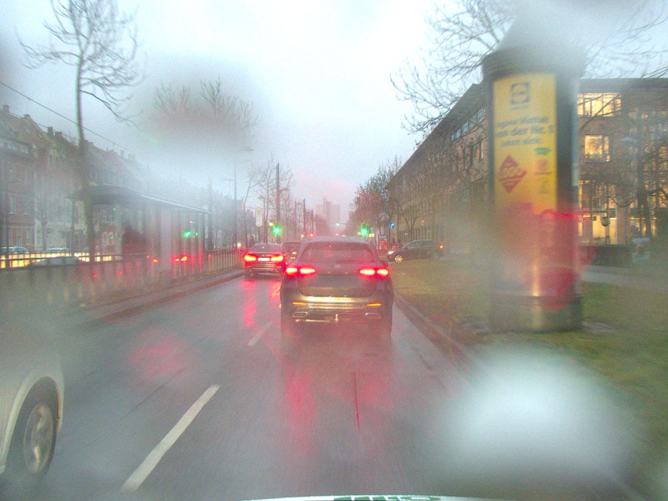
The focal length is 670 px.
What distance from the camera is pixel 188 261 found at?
77.1 feet

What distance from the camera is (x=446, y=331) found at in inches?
430

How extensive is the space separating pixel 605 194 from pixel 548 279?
3399 centimetres

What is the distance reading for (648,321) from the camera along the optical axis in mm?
10654

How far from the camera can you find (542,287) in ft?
34.9

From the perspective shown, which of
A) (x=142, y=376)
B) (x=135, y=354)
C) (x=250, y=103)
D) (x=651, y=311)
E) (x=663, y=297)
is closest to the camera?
(x=142, y=376)

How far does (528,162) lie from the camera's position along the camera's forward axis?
10.7 metres

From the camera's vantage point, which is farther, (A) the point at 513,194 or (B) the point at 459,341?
(A) the point at 513,194

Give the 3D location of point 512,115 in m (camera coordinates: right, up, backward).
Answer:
(2.88, 2.07, -10.79)

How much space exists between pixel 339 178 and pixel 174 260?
12.2m

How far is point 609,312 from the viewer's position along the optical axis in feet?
39.9

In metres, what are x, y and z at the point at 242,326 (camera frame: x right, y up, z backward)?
(-1.37, -1.08, -10.15)

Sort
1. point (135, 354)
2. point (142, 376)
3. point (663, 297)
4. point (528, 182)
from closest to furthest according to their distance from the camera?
1. point (142, 376)
2. point (135, 354)
3. point (528, 182)
4. point (663, 297)

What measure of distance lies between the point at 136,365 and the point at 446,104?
1176cm

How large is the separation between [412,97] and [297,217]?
34.6ft

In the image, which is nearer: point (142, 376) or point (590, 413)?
point (590, 413)

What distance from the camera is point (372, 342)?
33.5 feet

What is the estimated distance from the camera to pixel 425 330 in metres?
10.2

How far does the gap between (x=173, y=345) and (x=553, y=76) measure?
278 inches

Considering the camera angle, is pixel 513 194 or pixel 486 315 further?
pixel 486 315

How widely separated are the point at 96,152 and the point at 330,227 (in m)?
8.08

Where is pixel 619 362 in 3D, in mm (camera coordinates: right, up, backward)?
(3022, -1129, -7060)

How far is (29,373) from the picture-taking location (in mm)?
3477
